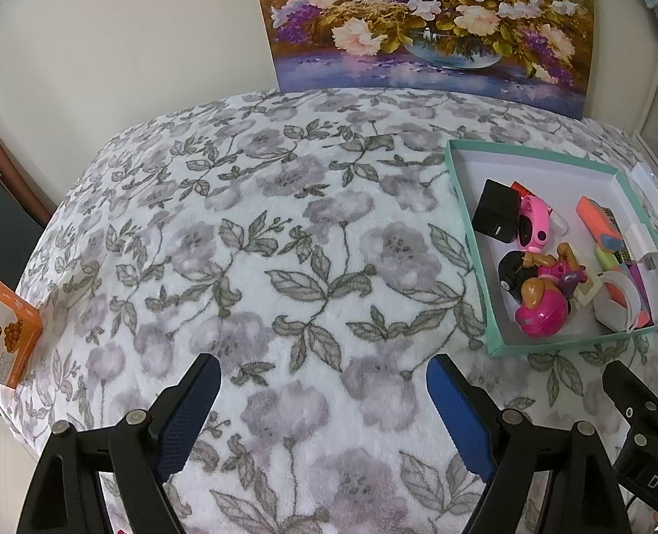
Operator: What distance separates pixel <232, 487> from the camera in cm?
Robot: Around 16.5 cm.
Operator: How far is the teal-rimmed shallow box at pixel <561, 344> from where the picture was taken in cm?
Robot: I'd estimate 16.2 cm.
Operator: What's the depth to the pink-helmeted toy dog at pixel <543, 309> in cm?
Robot: That's 15.1 cm.
Operator: What is the depth value of pixel <530, 250> in cm?
Robot: It's roughly 20.5 cm from the lens.
